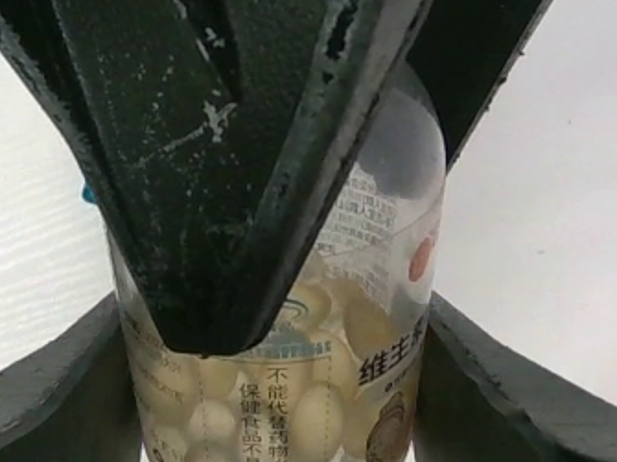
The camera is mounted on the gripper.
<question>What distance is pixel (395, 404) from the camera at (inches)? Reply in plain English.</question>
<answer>Around 4.4 inches.</answer>
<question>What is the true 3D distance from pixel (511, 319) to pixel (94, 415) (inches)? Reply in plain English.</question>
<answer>About 12.9 inches apart.</answer>
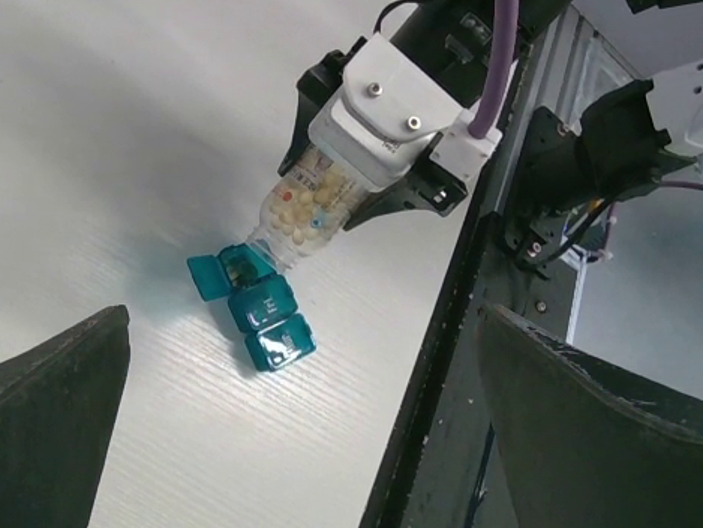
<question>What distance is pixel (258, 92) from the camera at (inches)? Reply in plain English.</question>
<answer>Around 18.1 inches.</answer>
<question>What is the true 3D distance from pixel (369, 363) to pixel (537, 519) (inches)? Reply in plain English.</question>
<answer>About 13.4 inches apart.</answer>
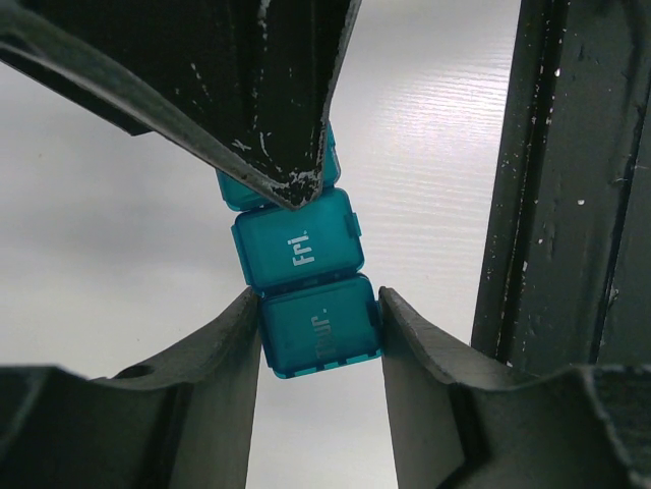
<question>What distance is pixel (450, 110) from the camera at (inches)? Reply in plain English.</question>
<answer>Around 11.1 inches.</answer>
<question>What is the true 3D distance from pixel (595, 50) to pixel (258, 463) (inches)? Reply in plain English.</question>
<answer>About 15.7 inches apart.</answer>
